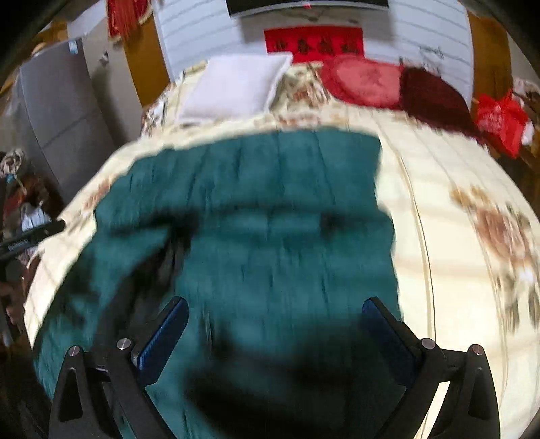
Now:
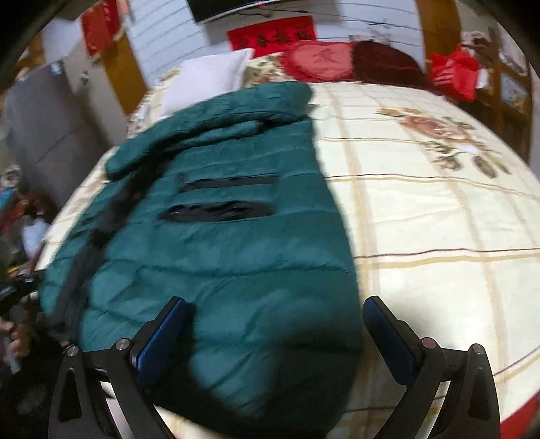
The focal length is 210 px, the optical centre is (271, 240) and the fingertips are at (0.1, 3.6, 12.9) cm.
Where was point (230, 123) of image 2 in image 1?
[277, 207]
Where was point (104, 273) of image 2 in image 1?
out of view
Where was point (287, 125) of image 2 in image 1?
[362, 233]
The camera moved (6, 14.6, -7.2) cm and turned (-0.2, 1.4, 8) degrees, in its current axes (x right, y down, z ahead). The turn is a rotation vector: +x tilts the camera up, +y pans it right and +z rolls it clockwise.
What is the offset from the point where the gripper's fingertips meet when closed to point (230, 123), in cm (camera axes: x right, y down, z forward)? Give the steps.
Same point in image 1: (277, 207)
Lens distortion: too large to triangulate
Estimated depth ≈ 27.4 cm
Right of the camera ≈ -6.2 cm
Down from the camera ≈ -17.5 cm
From the fingertips = (right, down, depth) - fingertips = (-6.2, -17.5, 27.4) - (0.1, 3.6, 12.9) = (-6.3, -21.1, 14.5) cm
Between the fingers? no
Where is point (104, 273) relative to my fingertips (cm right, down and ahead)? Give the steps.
Same point in image 1: out of view, so can't triangulate
Estimated depth ≈ 13.8 cm
Right of the camera ≈ -14.7 cm
Down from the camera ≈ 2.9 cm
From the fingertips = (right, down, depth) - fingertips = (-14.7, 2.9, 13.8) - (0.1, 3.6, 12.9) = (-14.8, -0.7, 0.9) cm
Between the fingers? no
